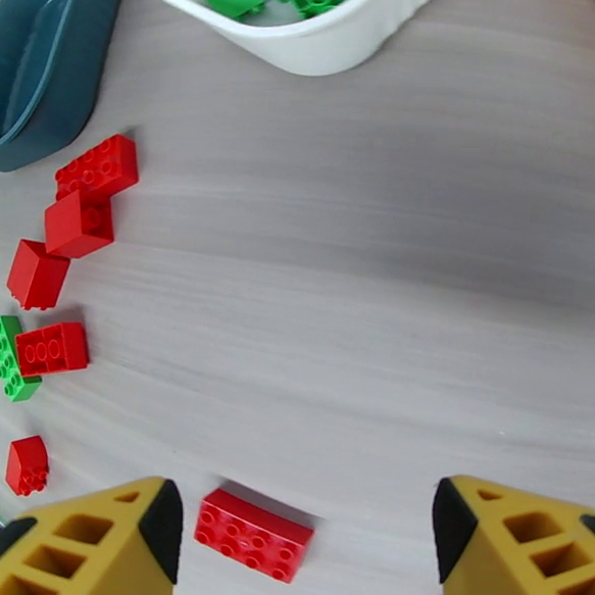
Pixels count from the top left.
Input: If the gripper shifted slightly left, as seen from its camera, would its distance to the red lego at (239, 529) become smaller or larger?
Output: Smaller
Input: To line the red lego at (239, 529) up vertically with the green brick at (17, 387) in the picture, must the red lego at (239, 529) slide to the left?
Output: Yes
